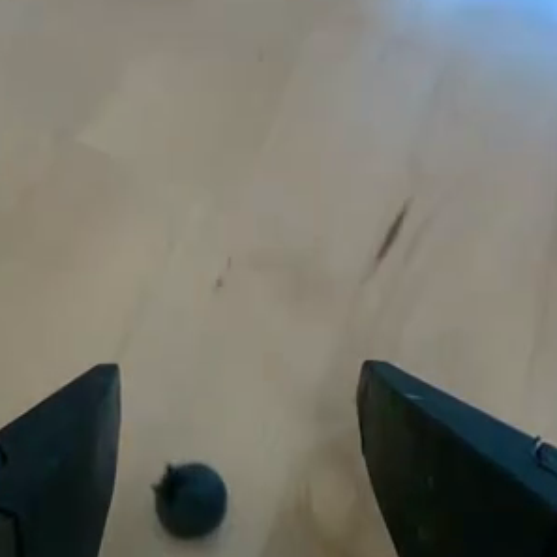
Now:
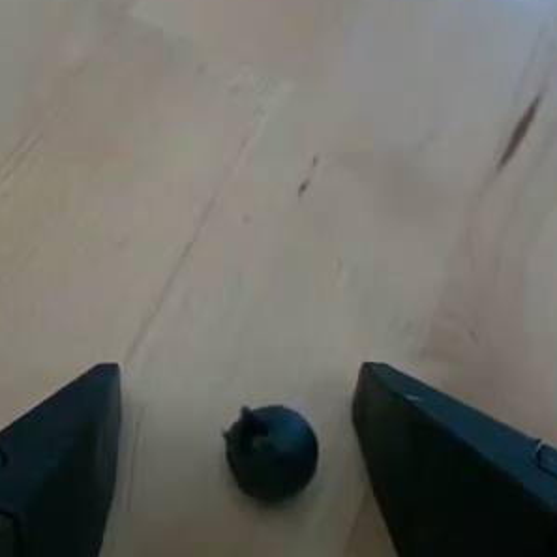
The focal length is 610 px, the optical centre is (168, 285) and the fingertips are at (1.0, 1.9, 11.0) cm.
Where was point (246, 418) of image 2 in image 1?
[170, 474]
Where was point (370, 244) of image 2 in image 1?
[272, 331]
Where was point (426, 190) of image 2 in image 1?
[317, 285]
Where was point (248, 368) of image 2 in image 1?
[174, 434]
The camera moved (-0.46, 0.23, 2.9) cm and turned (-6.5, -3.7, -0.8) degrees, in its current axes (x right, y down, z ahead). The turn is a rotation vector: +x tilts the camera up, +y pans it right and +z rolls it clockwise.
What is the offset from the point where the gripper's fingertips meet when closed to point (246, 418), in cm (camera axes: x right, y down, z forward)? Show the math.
Same point in image 1: (170, 474)
Lens distortion: small
Without the rotation = (170, 474) rotated by (6.5, 3.7, 0.8) degrees = (207, 401)
Shift in x = 207 - 246 = -39 px
Pixels from centre = 207 - 168 = 39 px
Depth = (focal length × move right - pixels from centre × move ahead) / shift = (610 × (-0.46) - 39 × 2.9) / (-39) = (-280.6 - 113.1) / (-39) = -393.7 / (-39) = 10.1 cm
Right of the camera = (x - centre x) × depth / focal length = (246 - 168) × 10.1 / 610 = 1.3 cm
Down from the camera = (y - centre y) × depth / focal length = (418 - 285) × 10.1 / 610 = 2.2 cm
From the fingertips = (right, down, depth) - fingertips = (1.3, 2.2, 10.1) - (1.0, 1.9, 11.0) = (0.3, 0.3, -0.9) cm
Would the fingertips close on that exact spot? yes
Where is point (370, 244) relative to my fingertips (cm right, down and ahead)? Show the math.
Same point in image 1: (272, 331)
Lens distortion: small
Without the rotation = (272, 331) rotated by (6.5, 3.7, 0.8) degrees = (313, 264)
Shift in x = 313 - 370 = -57 px
Pixels from centre = 313 - 168 = 145 px
Depth = (focal length × move right - pixels from centre × move ahead) / shift = (610 × (-0.46) - 145 × 2.9) / (-57) = (-280.6 - 420.5) / (-57) = -701.1 / (-57) = 12.3 cm
Right of the camera = (x - centre x) × depth / focal length = (370 - 168) × 12.3 / 610 = 4.1 cm
Down from the camera = (y - centre y) × depth / focal length = (244 - 285) × 12.3 / 610 = -0.8 cm
From the fingertips = (right, down, depth) - fingertips = (4.1, -0.8, 12.3) - (1.0, 1.9, 11.0) = (3.1, -2.7, 1.3) cm
Would the fingertips close on that exact spot? no
